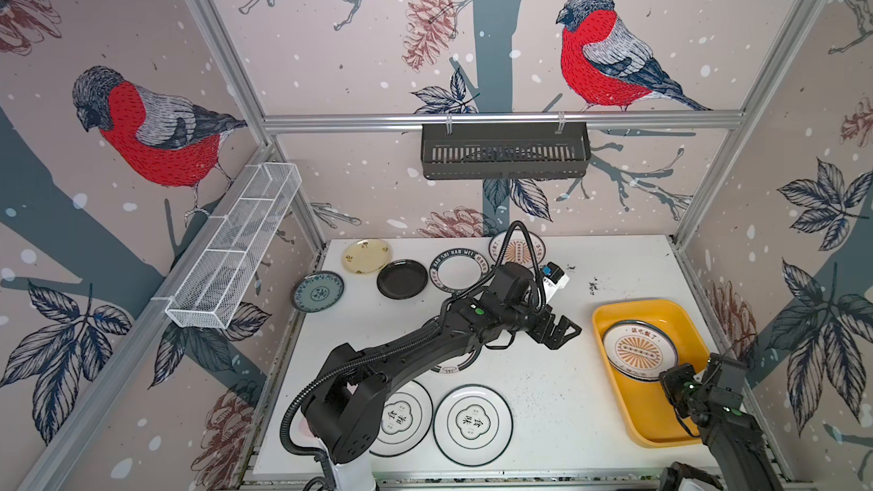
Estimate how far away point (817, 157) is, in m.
0.74
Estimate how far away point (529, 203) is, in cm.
117.8
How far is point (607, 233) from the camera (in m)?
1.25
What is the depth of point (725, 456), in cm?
55.3
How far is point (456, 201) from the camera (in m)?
1.17
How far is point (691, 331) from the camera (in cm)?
93.7
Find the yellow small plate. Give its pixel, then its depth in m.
(361, 255), 1.186 m
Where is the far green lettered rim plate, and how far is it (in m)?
(453, 270), 1.141 m
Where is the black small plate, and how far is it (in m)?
(399, 279), 1.114 m
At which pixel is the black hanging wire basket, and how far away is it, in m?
(448, 151), 0.955 m
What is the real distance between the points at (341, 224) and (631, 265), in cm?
92.5
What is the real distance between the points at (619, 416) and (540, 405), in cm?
17.5
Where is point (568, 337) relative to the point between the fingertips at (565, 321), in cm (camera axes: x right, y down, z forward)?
-0.8, 2.3, -5.9
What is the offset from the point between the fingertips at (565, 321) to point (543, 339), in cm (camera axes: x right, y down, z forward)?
-6.3, 2.2, -8.8
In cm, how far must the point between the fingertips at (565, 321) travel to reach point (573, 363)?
20.2
